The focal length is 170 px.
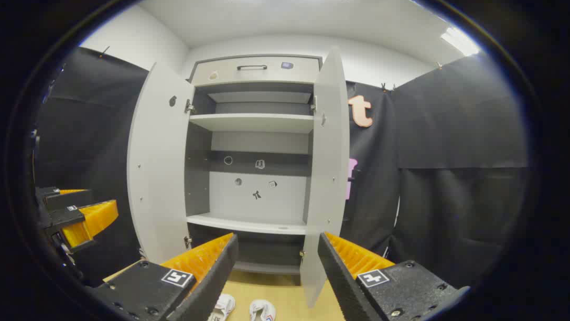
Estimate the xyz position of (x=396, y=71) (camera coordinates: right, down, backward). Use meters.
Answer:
(1.163, -1.071, -1.200)

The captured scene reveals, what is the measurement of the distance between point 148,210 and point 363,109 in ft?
4.54

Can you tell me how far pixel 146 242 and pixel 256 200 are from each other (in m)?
0.59

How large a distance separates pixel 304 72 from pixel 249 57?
0.780 feet

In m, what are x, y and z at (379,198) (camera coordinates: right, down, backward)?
(0.694, 0.299, -1.048)

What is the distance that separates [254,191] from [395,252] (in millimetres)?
1217

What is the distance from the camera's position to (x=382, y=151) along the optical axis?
1.08 meters

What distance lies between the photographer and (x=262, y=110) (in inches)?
32.86

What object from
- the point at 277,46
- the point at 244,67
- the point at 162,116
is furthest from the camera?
the point at 277,46

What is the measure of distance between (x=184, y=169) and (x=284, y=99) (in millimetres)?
575

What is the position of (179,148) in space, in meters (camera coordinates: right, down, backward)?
(-0.369, -0.055, -0.505)

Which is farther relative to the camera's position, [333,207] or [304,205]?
[304,205]

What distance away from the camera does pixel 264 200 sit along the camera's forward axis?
0.82 meters

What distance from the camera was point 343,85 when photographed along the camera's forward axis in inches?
12.12

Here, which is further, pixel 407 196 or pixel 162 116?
pixel 407 196

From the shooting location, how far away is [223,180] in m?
0.82

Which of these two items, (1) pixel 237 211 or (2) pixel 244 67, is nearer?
(2) pixel 244 67

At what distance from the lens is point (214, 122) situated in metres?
0.64

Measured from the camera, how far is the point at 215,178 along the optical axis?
82.2 centimetres

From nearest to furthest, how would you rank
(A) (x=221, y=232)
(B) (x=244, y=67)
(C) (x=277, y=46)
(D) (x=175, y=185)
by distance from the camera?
1. (D) (x=175, y=185)
2. (B) (x=244, y=67)
3. (A) (x=221, y=232)
4. (C) (x=277, y=46)

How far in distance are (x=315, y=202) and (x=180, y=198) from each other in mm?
474

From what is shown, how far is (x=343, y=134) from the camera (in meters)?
0.30

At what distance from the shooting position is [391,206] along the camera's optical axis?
1.04m
